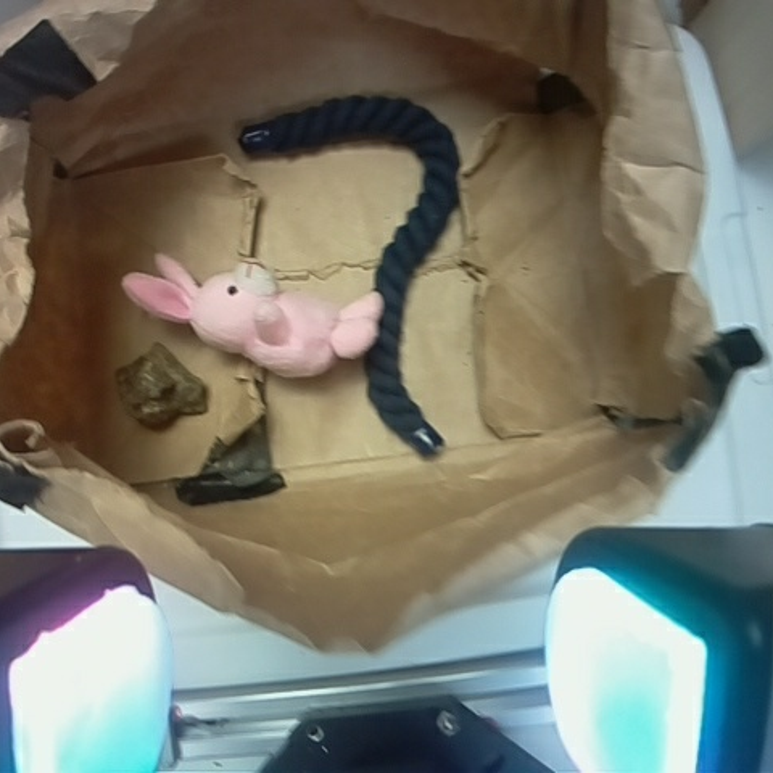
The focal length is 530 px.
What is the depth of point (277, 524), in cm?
22.4
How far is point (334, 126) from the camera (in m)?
0.245
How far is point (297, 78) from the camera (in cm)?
24.1
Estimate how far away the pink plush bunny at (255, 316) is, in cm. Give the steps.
Physical size ~ 10.4 cm
Opposite edges: (123, 284), (370, 344)
Size in pixels = sqrt((370 - 123)**2 + (344 - 284)**2) = 254 px
Depth = focal length * physical size / size in pixels = 530 * 10.4 / 254 = 21.7 cm
